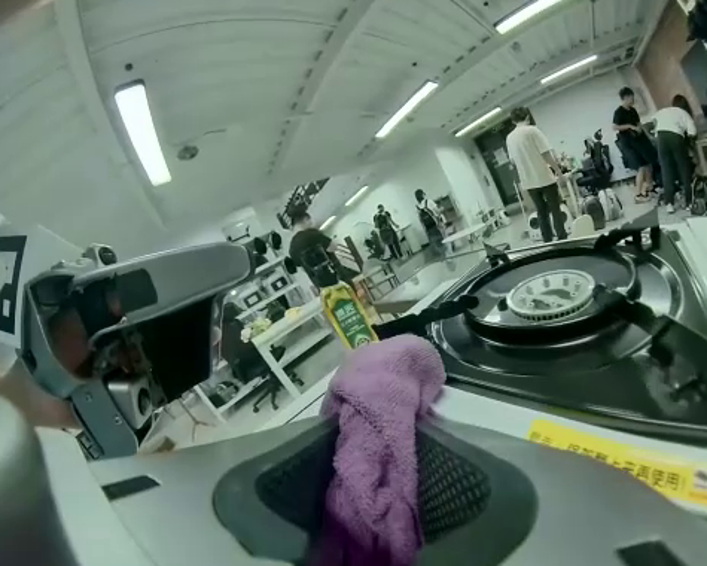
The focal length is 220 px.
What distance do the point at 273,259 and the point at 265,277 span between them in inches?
11.36

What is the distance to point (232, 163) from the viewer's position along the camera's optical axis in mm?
2903

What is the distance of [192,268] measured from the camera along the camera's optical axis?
112 mm

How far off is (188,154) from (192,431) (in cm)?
349.1

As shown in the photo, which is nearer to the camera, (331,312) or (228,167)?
(331,312)

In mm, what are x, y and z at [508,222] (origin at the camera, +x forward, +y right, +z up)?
(4796, 3794, 1587)

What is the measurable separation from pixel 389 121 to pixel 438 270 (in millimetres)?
2853

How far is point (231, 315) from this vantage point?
9.227ft

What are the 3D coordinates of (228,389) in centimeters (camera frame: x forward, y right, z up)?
(265.3, -170.9, -138.2)

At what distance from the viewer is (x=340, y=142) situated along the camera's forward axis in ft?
12.753

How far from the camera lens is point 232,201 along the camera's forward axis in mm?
3683

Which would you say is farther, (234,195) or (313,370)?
(234,195)

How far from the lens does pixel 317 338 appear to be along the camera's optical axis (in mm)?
3323

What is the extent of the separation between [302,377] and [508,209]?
6.045 metres

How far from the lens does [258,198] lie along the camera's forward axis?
12.486 ft

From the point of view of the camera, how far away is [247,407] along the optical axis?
256.2 centimetres

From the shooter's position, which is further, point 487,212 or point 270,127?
point 487,212
